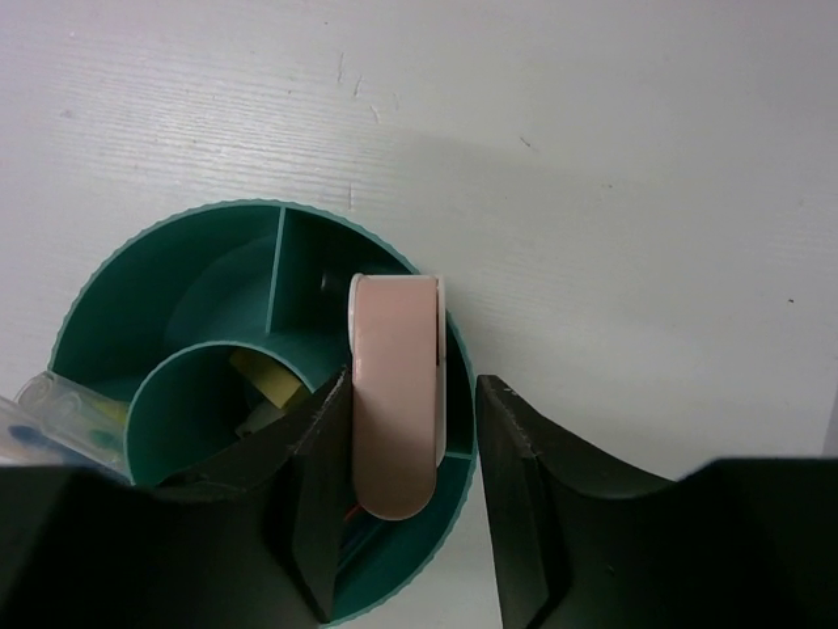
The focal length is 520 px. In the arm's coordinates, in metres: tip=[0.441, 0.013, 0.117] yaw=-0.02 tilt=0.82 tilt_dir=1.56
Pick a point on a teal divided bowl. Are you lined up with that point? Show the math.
Teal divided bowl: at (223, 278)
Where the gripper would land if lowered vertically: (414, 384)
Error right in the image ≈ -0.086 m
Error up in the image ≈ 0.033 m
Image right, in the arm's axes = (cos(yaw), sin(yaw)) = (cos(-0.02), sin(-0.02)) = (1.000, -0.020)
Image up, in the arm's axes = (-sin(yaw), cos(yaw)) = (0.020, 1.000)
Move = error right × image right + error up × image up = -0.086 × (1.000, -0.020) + 0.033 × (0.020, 1.000) = (-0.085, 0.035) m
New position = tip + move = (0.441, 0.013) + (-0.085, 0.035) = (0.356, 0.048) m
Distance to move = √((-0.085)² + 0.035²) = 0.092 m
Lined up (within 0.02 m)? 0.092 ≥ 0.02, so no
